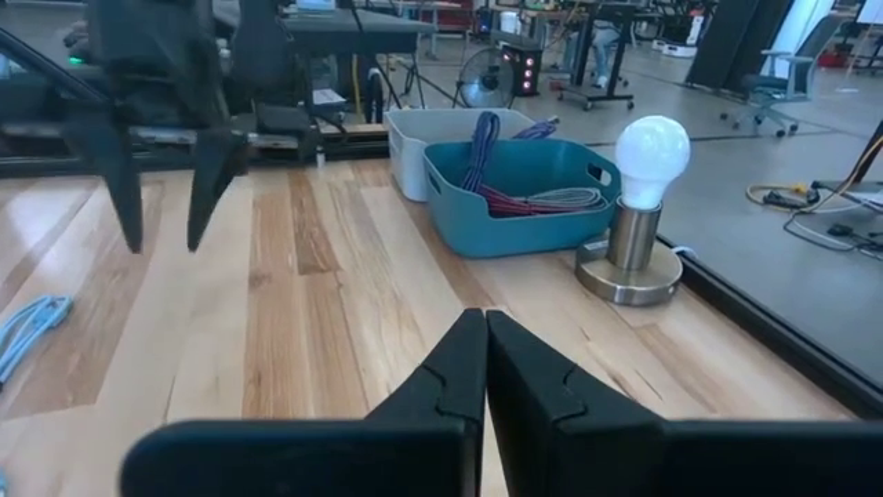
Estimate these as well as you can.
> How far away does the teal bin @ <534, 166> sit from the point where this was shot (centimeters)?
Approximately 55.5 cm
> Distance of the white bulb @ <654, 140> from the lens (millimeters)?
Approximately 354 mm
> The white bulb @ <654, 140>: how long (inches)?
Approximately 3.0 in
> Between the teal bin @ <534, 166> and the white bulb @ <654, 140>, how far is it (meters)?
Approximately 0.209 m
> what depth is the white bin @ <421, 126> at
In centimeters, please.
Approximately 63.4 cm
